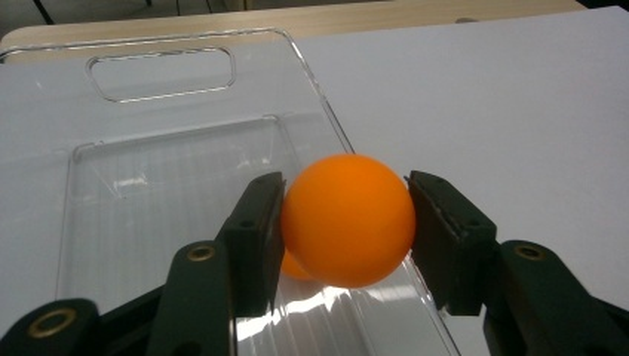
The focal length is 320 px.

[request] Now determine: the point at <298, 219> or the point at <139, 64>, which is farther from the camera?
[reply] The point at <139, 64>
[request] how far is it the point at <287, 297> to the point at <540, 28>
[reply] Around 47 cm
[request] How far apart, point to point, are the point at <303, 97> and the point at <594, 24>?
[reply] Around 44 cm
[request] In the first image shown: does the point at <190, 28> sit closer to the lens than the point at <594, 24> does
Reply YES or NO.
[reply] YES
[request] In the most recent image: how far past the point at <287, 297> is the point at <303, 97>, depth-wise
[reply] Around 10 cm
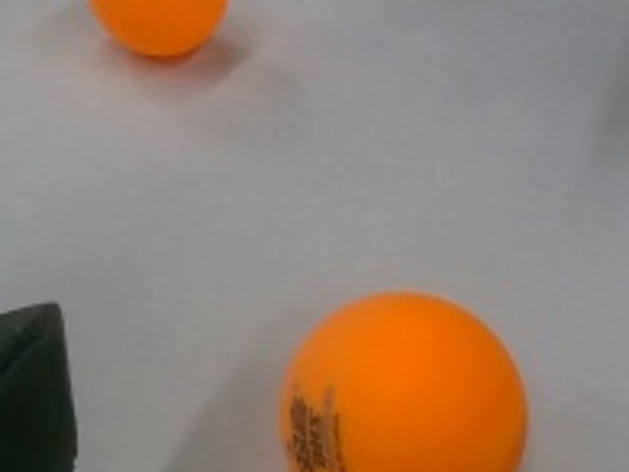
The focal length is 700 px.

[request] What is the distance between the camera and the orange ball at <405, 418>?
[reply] Around 10 cm
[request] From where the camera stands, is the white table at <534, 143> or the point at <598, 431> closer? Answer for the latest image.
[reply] The point at <598, 431>
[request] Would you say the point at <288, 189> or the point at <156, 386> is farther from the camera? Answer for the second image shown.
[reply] The point at <288, 189>
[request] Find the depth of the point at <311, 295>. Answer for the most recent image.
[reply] Around 16 cm
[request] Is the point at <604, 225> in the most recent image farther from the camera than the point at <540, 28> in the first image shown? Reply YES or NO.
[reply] NO
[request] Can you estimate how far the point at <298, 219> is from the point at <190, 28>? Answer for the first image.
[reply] Around 36 cm
